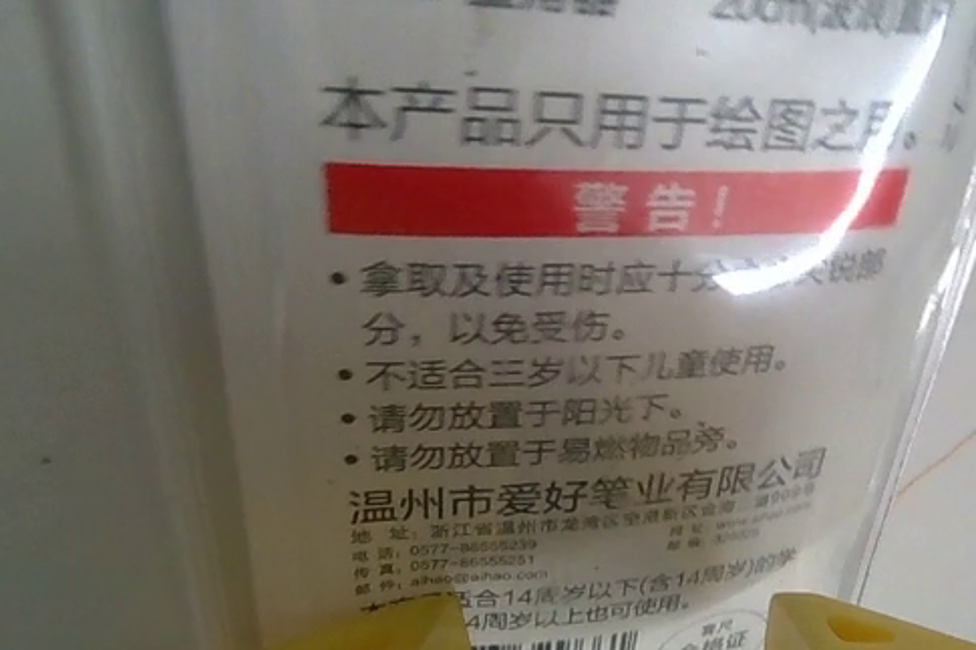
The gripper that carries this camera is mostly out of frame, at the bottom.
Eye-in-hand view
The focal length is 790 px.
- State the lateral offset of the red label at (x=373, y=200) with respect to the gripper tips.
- 2.0cm to the left
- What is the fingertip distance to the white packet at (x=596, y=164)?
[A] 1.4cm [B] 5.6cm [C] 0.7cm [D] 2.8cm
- [B]
